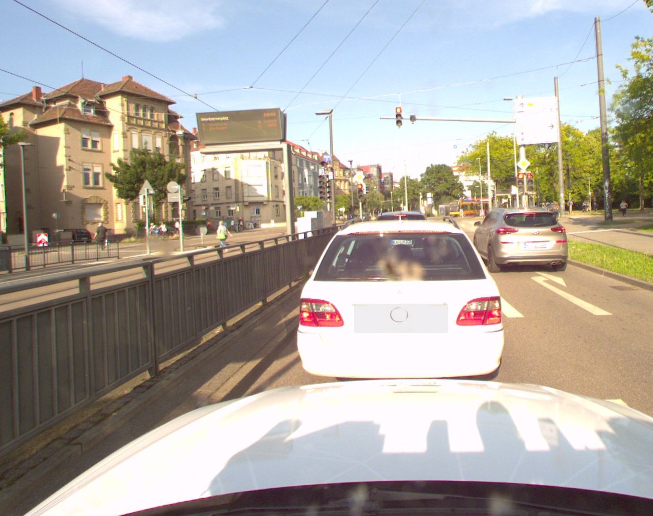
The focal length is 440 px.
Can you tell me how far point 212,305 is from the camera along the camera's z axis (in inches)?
206

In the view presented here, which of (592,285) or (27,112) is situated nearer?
(592,285)

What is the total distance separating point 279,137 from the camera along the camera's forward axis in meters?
8.75

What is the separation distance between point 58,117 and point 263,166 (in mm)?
33889

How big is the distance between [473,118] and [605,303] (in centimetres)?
1324

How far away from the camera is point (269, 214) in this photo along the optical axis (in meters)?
79.1

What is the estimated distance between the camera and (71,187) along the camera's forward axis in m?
49.0

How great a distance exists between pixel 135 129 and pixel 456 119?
43.4m

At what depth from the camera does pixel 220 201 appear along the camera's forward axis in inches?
3160

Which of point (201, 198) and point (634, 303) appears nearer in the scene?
point (634, 303)

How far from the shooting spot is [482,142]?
64768 millimetres

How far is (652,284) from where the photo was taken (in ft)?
24.4

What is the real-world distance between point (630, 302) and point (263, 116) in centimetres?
734

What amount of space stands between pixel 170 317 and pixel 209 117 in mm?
5625

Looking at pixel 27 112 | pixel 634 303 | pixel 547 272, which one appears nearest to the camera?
pixel 634 303

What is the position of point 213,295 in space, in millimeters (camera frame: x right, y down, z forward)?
(-1186, 384, 5238)

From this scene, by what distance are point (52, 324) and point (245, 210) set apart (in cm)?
7621

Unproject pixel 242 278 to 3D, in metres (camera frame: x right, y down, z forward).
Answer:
(-1.03, 0.24, 6.07)

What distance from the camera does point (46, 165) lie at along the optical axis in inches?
1967

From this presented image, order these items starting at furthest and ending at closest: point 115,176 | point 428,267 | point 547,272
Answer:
1. point 115,176
2. point 547,272
3. point 428,267

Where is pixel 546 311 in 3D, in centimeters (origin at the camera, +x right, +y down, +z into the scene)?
(332, 80, 627)

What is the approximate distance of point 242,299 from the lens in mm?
6016
